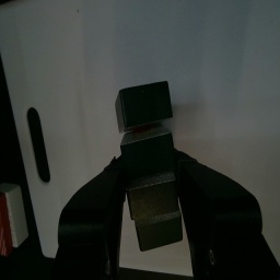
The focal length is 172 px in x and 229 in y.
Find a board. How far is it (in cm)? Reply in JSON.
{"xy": [185, 44], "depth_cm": 16.8}
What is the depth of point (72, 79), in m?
0.20
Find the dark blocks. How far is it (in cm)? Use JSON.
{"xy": [146, 109], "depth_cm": 11.2}
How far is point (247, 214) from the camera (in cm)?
7.0
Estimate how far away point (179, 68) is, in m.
0.17
